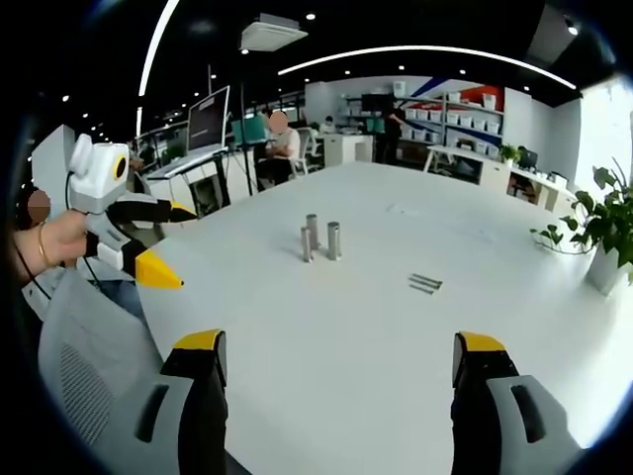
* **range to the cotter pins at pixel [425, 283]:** 0.30 m
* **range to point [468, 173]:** 3.76 m
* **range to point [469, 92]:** 3.36 m
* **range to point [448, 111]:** 3.85 m
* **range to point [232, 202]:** 2.07 m
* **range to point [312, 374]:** 0.19 m
